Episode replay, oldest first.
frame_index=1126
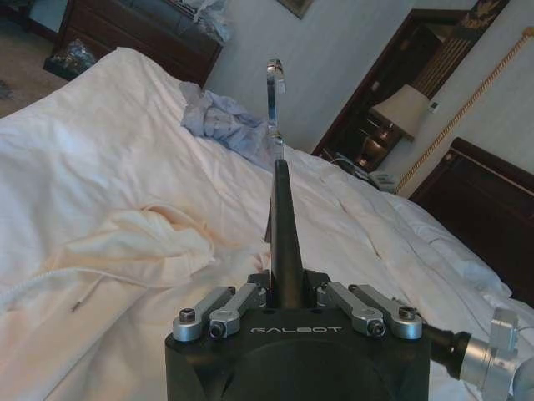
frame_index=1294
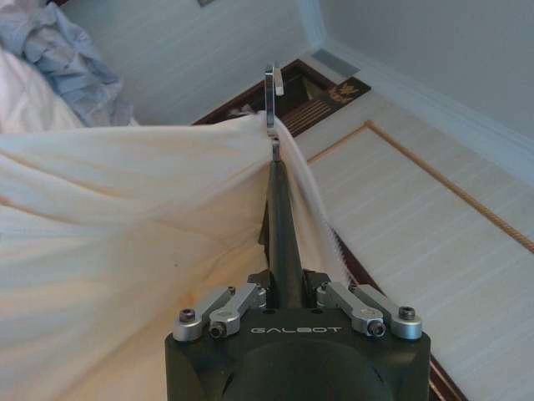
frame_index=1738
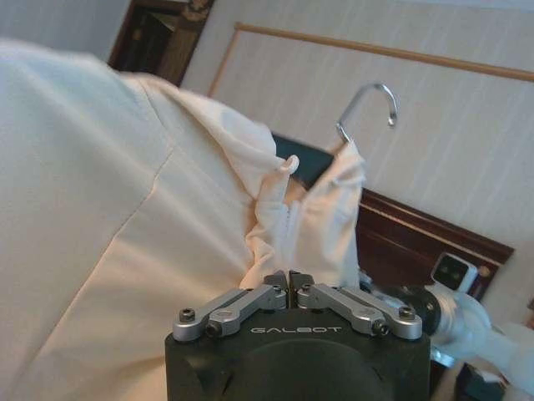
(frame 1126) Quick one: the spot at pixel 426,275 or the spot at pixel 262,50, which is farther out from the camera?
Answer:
spot at pixel 262,50
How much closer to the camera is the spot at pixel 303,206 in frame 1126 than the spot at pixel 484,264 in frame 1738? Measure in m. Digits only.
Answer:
0.394
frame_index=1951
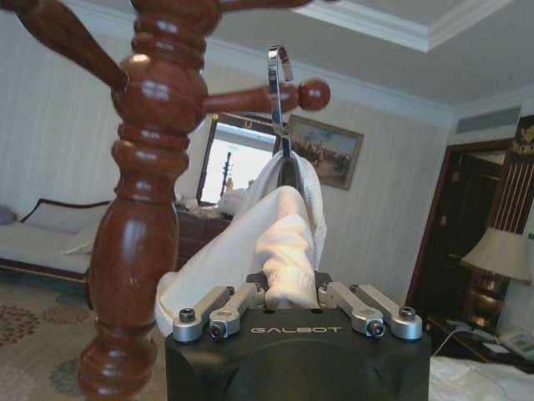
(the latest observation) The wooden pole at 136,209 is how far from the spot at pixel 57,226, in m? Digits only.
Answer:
3.393
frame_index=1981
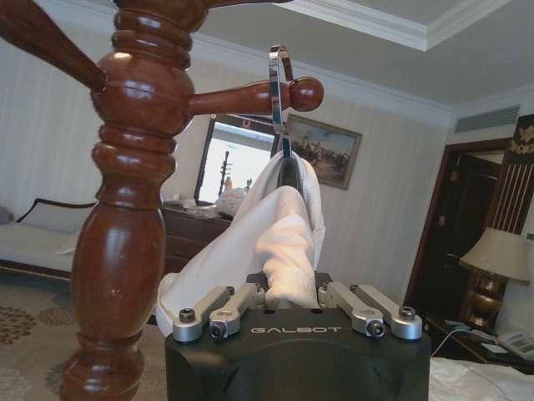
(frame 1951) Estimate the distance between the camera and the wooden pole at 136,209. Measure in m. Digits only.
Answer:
0.305
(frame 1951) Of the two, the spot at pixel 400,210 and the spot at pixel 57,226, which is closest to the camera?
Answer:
spot at pixel 57,226
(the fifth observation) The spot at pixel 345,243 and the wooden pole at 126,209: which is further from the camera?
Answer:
spot at pixel 345,243
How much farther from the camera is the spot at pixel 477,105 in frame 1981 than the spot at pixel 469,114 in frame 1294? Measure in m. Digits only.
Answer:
0.830
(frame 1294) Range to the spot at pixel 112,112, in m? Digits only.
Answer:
1.055
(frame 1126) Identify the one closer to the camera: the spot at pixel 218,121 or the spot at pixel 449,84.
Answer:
spot at pixel 218,121
